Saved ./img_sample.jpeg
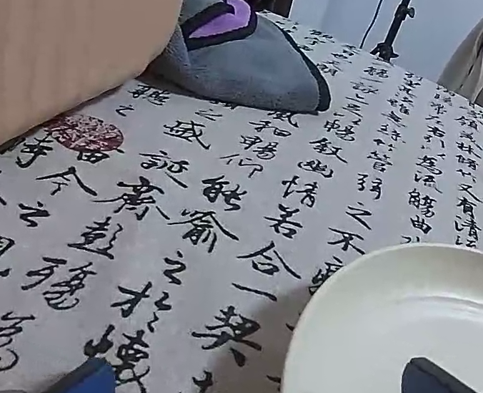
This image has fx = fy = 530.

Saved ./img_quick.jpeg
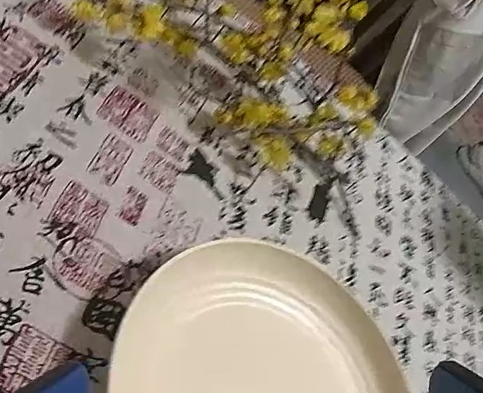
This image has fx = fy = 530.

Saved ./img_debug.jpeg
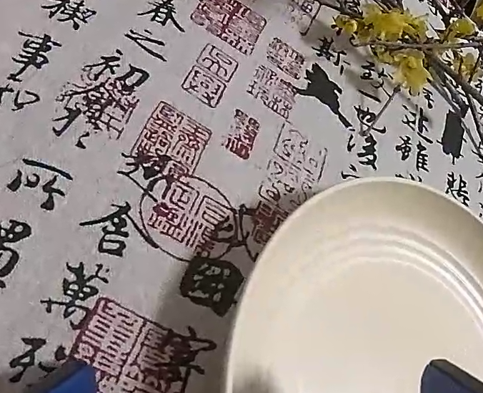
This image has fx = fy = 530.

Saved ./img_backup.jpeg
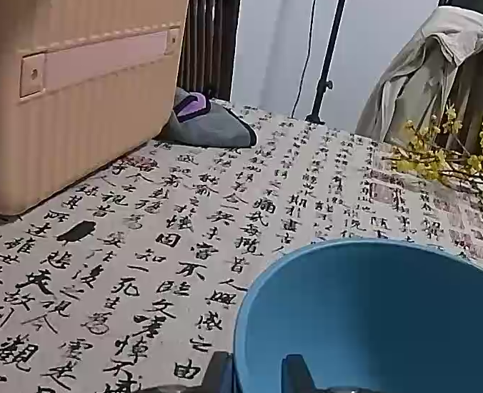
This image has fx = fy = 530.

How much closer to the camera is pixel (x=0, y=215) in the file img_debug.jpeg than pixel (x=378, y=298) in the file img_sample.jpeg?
4.0 centimetres

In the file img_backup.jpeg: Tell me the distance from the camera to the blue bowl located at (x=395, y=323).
23.2 centimetres

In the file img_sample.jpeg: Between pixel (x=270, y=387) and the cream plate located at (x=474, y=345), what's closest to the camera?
Pixel (x=270, y=387)

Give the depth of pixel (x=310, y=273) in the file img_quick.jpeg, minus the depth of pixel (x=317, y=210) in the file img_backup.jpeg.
-22.8 centimetres

